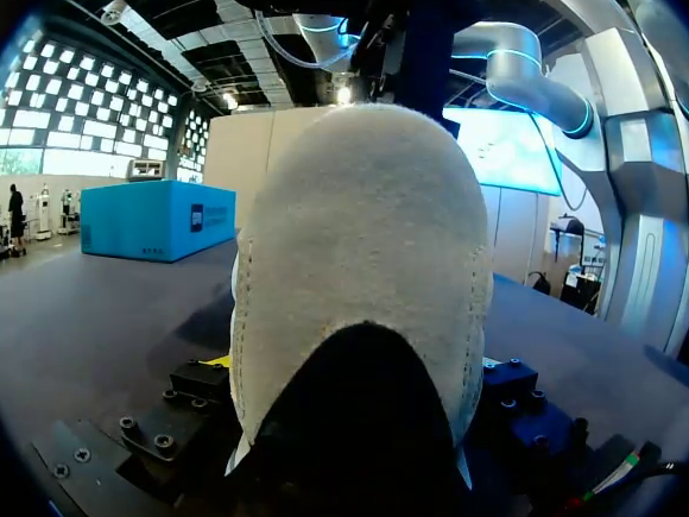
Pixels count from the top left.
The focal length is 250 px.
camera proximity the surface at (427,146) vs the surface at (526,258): the surface at (427,146)
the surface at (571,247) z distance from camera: 194 cm
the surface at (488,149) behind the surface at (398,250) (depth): 152 cm
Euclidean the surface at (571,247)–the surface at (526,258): 64 cm
